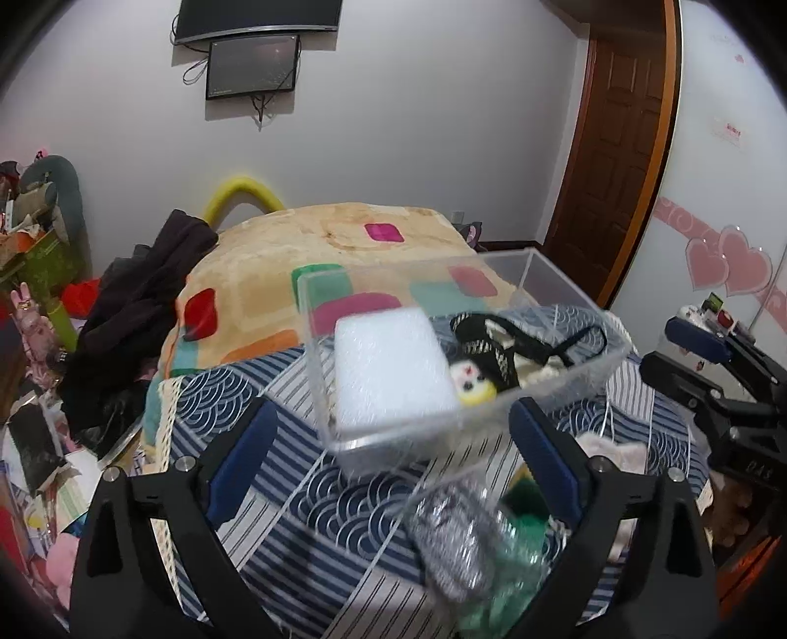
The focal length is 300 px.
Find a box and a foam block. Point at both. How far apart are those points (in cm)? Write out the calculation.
Box: pixel (520, 285), depth ~ 33.6 cm
Foam block: pixel (392, 364), depth ~ 20.7 cm
Gap in the image plane ~ 16.7 cm
Depth gap = 33.6 - 20.7 = 12.9 cm
Straight-line distance = sqrt(gap in the image plane**2 + depth gap**2) = sqrt(16.7**2 + 12.9**2) = 21.1 cm
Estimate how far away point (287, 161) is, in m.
1.221
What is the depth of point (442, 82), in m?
1.211
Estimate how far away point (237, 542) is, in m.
0.144
